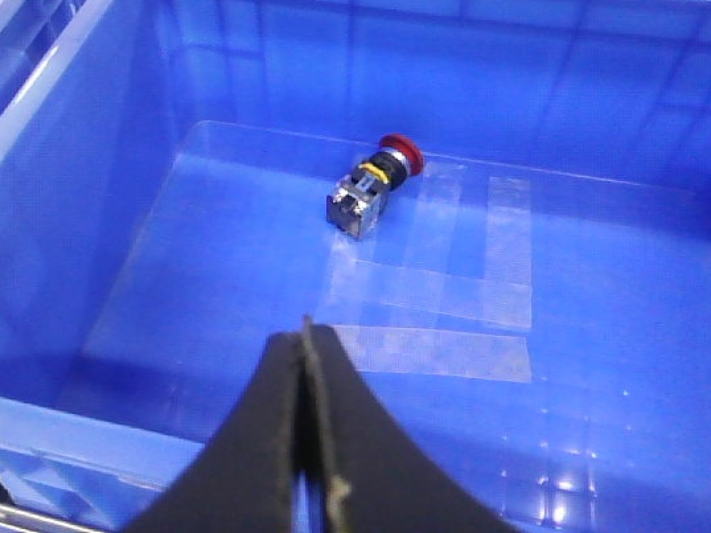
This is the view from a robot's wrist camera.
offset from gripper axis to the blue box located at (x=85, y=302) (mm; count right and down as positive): [-133, 131]
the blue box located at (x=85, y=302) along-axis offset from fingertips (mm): 260
